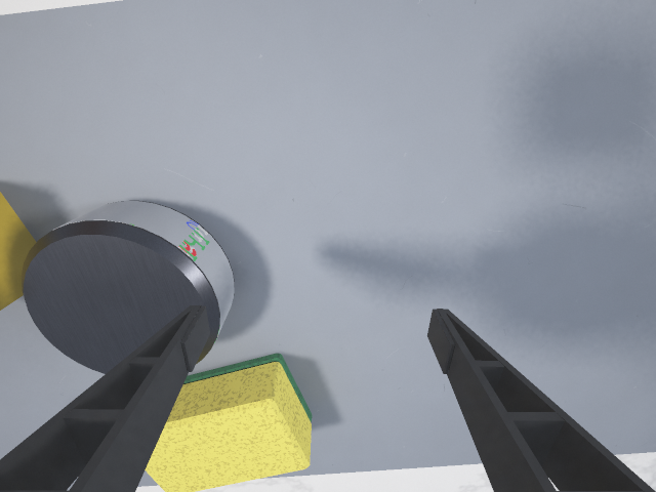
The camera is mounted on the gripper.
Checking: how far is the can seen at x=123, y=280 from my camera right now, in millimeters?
That's 134 mm.

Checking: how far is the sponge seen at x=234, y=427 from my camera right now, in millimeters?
That's 173 mm.

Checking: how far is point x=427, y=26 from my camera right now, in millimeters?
That's 126 mm.

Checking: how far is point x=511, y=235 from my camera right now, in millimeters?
That's 165 mm.

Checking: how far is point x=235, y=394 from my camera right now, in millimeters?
That's 177 mm.

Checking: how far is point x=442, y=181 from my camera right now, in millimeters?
That's 153 mm.

